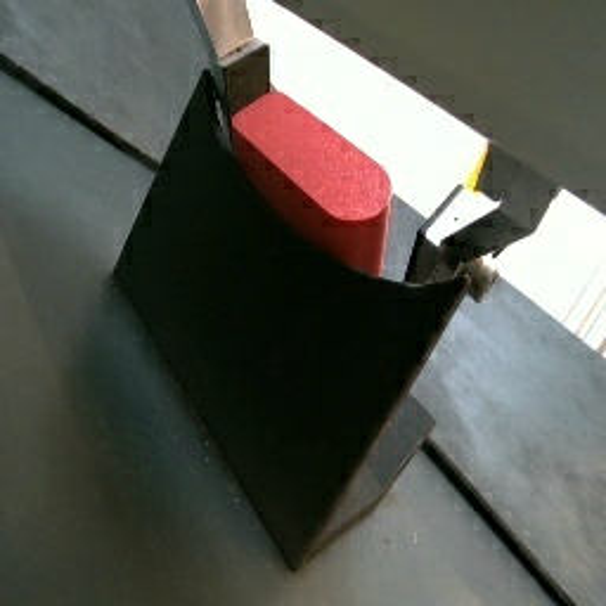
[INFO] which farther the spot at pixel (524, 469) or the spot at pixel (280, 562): The spot at pixel (524, 469)
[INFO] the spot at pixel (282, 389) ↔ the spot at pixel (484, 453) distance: 24.9 cm
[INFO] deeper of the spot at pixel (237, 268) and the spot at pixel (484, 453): The spot at pixel (484, 453)
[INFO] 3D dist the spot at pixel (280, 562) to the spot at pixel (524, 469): 26.8 cm
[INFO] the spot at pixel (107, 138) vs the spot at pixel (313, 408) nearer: The spot at pixel (313, 408)
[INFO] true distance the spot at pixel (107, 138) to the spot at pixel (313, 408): 32.0 cm
